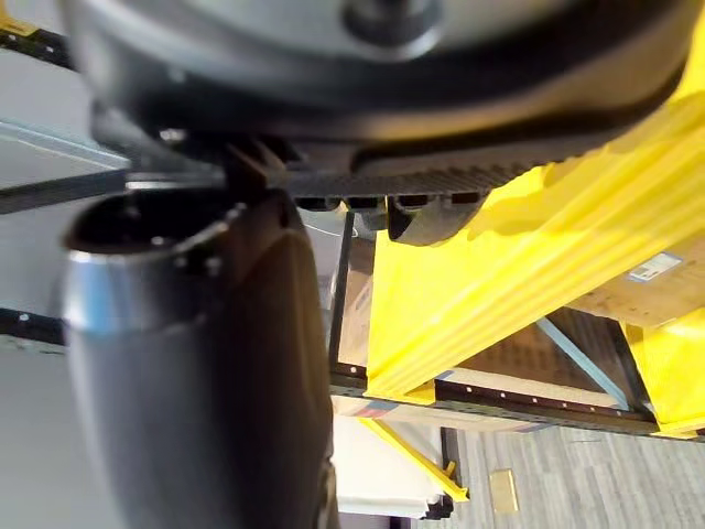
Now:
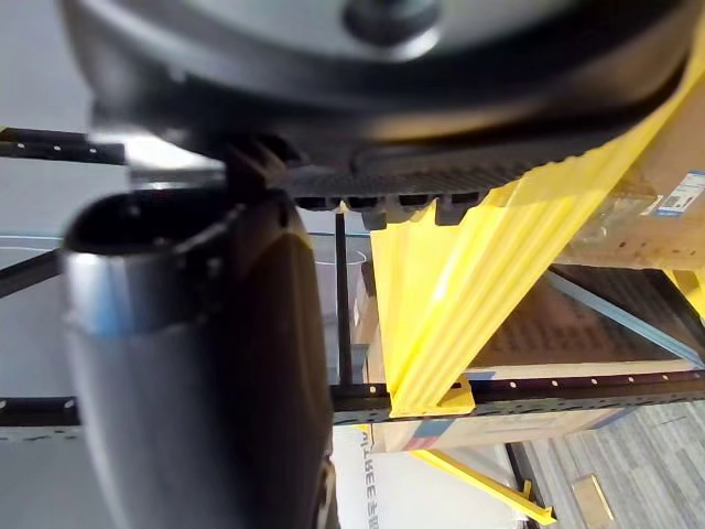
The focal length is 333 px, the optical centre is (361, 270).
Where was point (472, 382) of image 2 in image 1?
[436, 381]
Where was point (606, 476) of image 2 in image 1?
[521, 474]
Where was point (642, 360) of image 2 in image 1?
[576, 388]
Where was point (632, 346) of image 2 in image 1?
[572, 375]
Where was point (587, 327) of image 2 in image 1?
[540, 351]
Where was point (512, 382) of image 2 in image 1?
[469, 388]
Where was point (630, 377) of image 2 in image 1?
[564, 403]
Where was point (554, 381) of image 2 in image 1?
[503, 394]
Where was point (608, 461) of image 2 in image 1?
[526, 461]
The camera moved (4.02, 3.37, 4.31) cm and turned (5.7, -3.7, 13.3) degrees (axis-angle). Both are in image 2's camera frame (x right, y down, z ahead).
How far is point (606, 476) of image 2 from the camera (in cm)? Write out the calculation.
In image 1: (521, 474)
Lens distortion: small
Without the rotation = (521, 474) rotated by (-5.7, 3.7, -13.3) degrees = (612, 481)
Disparity in x = 612 − 606 = 6 px, too small to triangulate
Estimated depth ≈ 97.1 cm
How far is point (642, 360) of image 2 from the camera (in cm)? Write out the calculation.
In image 1: (576, 388)
Lens distortion: small
Without the rotation = (576, 388) rotated by (-5.7, 3.7, -13.3) degrees = (644, 373)
Disparity in y = 373 − 360 = 13 px
Pixels from centre = 373 − 270 = 103 px
Depth = (focal length × move down − pixels from centre × move ahead) ÷ disparity = (333 × 3.37 − 103 × 4.31) ÷ 13 = (1122.21 − 443.93) ÷ 13 = 678.28 ÷ 13 = 52.2 cm
